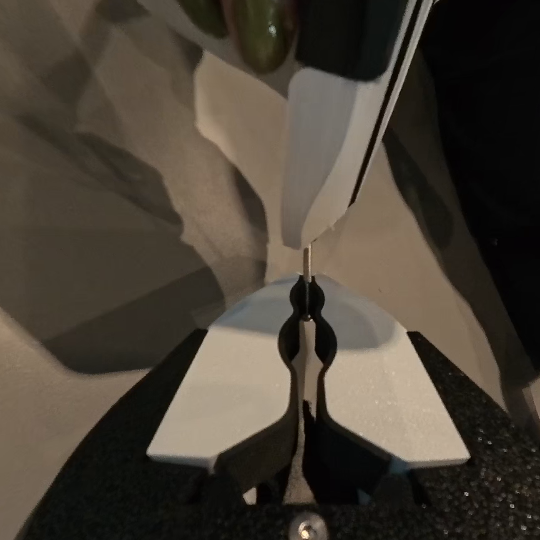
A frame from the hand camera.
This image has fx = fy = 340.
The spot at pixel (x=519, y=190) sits 24 cm from the camera.
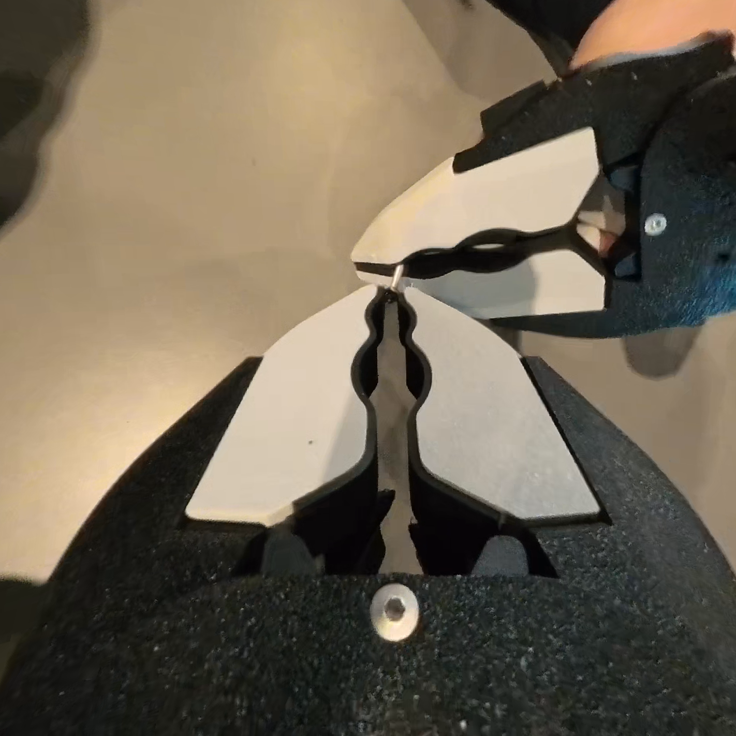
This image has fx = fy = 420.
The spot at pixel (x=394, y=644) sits 5 cm from the camera.
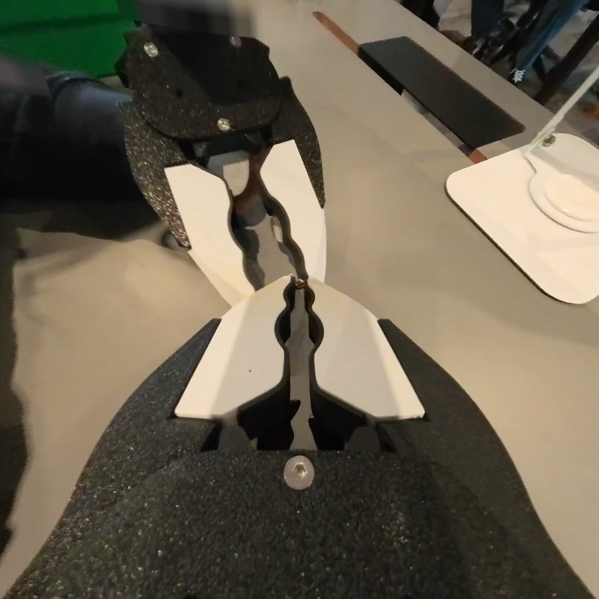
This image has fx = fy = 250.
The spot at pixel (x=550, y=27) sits 130 cm from the camera.
